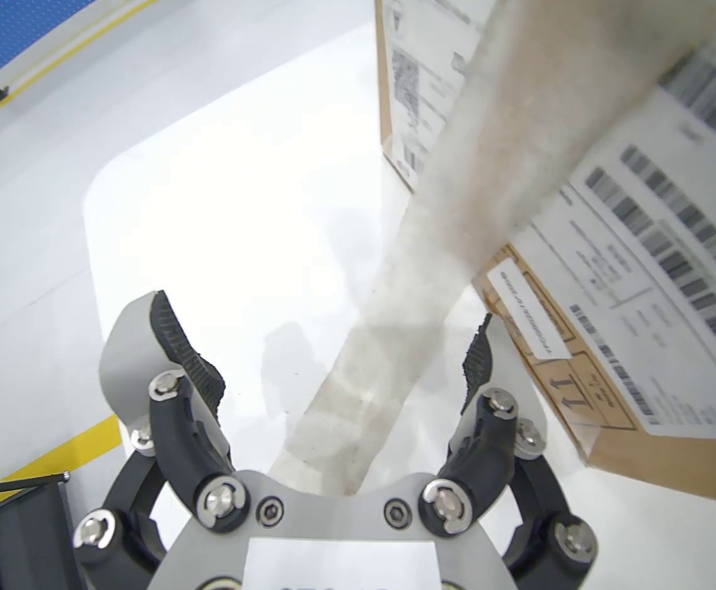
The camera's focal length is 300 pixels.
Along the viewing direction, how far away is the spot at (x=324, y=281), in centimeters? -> Looks like 19.9 centimeters.
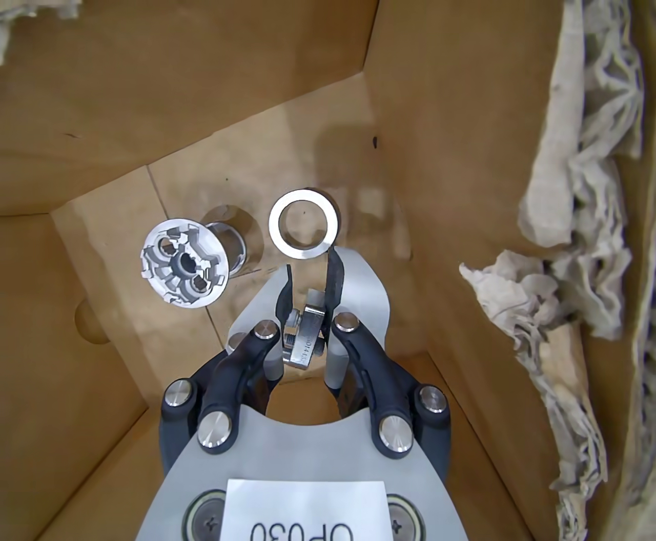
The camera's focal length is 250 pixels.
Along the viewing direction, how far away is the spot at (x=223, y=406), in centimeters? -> Looks like 6.2 centimeters.
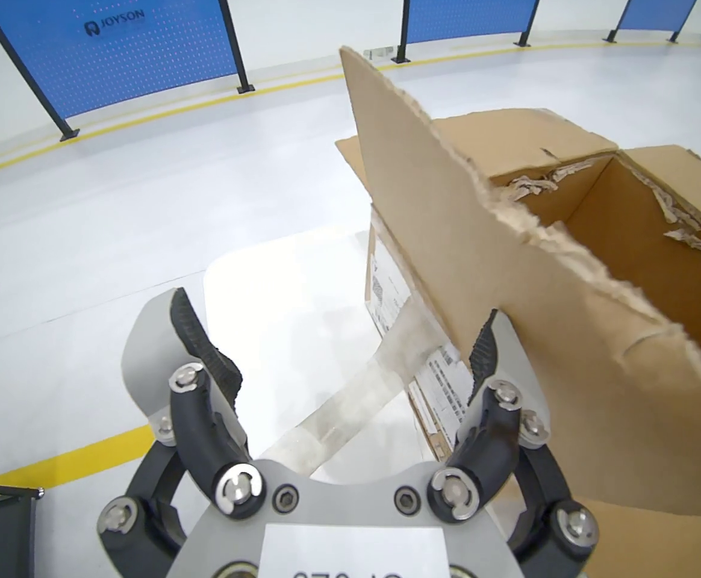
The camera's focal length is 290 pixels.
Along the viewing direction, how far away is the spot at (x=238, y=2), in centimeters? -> Looks like 192.1 centimeters.
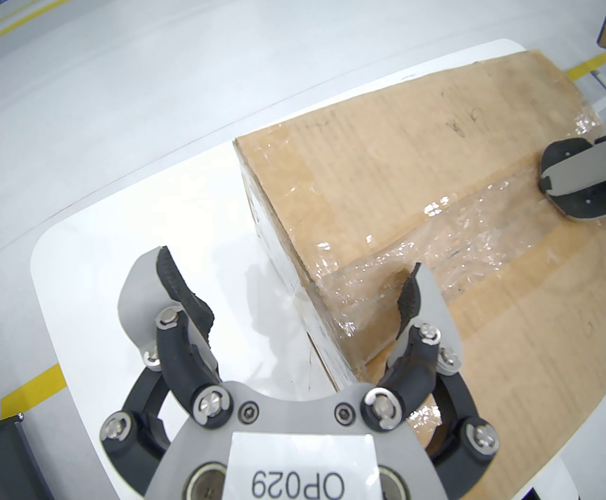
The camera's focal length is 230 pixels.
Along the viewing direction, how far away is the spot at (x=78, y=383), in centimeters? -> Looks like 22.7 centimeters.
